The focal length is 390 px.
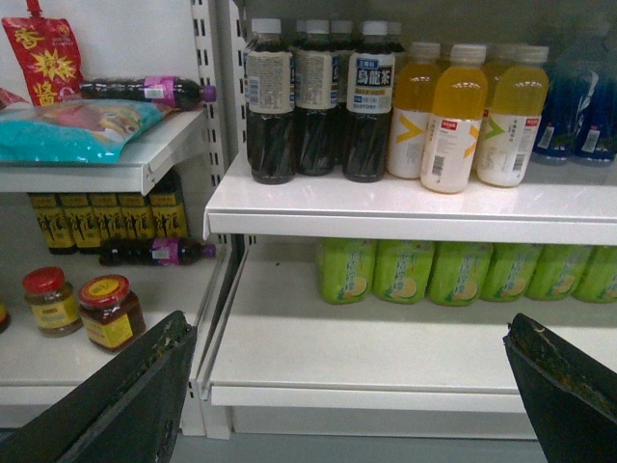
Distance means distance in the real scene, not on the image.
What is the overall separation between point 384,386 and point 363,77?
0.439 meters

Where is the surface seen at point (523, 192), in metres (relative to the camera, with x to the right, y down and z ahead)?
(0.294, -0.067, 0.551)

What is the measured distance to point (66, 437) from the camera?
61mm

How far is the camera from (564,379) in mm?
79

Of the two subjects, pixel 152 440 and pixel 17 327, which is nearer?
pixel 152 440

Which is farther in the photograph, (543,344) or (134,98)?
(134,98)

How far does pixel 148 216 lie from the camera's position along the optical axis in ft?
2.675

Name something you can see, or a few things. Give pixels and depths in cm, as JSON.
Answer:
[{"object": "red packet", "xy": [43, 58], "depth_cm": 65.6}, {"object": "blue snack bag", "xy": [72, 130], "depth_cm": 44.2}]

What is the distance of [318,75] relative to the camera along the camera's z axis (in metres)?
0.515

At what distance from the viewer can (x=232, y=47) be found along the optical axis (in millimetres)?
714

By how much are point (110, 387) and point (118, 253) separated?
2.739ft

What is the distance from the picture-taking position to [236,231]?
1.631 ft

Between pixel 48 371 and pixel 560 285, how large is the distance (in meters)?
0.882

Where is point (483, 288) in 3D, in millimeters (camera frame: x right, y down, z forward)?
(311, 92, 724)

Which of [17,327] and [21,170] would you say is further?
[17,327]

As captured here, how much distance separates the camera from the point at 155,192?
31.27 inches

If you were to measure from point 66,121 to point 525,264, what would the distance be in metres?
0.735

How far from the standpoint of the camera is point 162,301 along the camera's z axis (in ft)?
2.399
